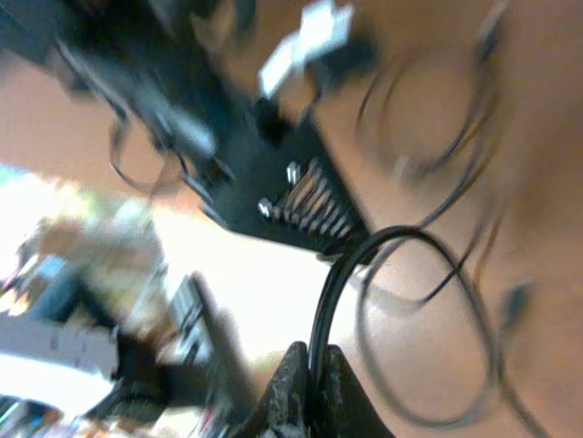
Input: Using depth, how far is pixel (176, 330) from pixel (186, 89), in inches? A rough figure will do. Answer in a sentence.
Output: Measured point to point, pixel (176, 330) and pixel (186, 89) are 19 inches apart.
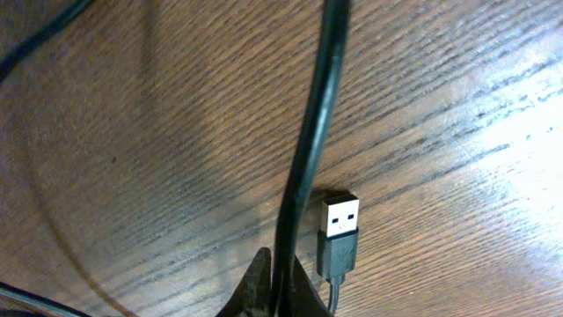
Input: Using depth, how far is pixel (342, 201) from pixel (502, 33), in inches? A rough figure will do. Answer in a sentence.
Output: Measured point to point, pixel (342, 201) and pixel (502, 33) are 3 inches apart.
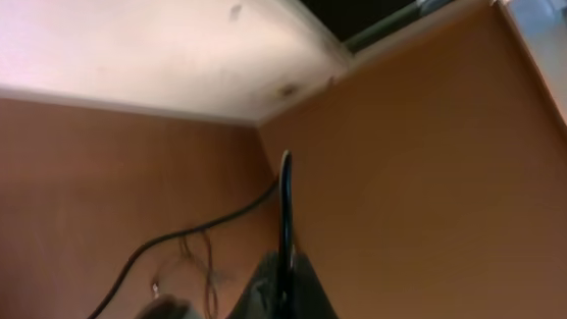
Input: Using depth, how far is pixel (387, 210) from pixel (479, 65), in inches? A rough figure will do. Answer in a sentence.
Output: Measured point to point, pixel (387, 210) and pixel (479, 65) are 19 inches apart.
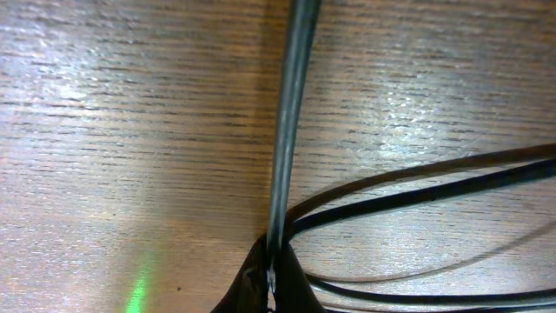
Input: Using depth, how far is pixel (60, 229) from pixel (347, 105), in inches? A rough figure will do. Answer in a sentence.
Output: Measured point to point, pixel (60, 229) and pixel (347, 105) are 4 inches apart.
